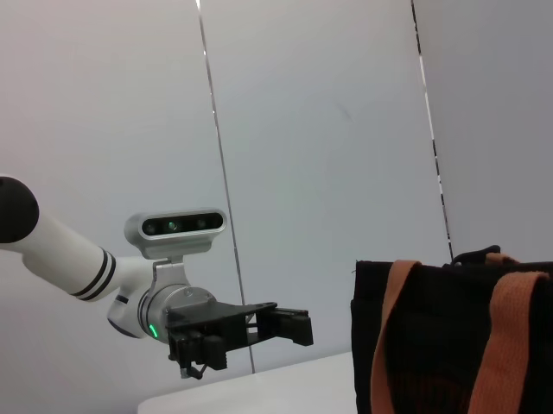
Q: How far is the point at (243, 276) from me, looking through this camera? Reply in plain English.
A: The depth of the point at (243, 276) is 88.9 centimetres.
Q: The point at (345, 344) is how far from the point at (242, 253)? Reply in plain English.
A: Taking depth into account, the point at (242, 253) and the point at (345, 344) are 25.4 centimetres apart.
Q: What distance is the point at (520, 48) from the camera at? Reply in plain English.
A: The distance from the camera to the point at (520, 48) is 78.0 centimetres.
